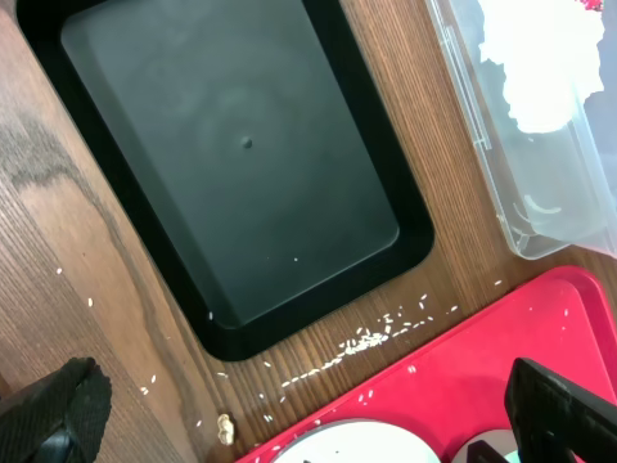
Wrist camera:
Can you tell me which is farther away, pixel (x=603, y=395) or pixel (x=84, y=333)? Of pixel (x=603, y=395) and pixel (x=84, y=333), the camera is farther from pixel (x=603, y=395).
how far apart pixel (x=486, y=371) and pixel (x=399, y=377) From pixel (x=486, y=371) to pixel (x=399, y=377) it is 8.7 cm.
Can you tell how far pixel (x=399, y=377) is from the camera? The distance from the camera to pixel (x=399, y=377) is 36.3 cm.
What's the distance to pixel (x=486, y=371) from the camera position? Pixel (x=486, y=371) has a depth from the camera of 38.1 cm.
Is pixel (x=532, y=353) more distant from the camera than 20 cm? Yes.
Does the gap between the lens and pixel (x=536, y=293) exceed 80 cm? No.
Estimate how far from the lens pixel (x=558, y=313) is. Relative to the camera, pixel (x=558, y=313) sits at a depth of 39.0 cm.
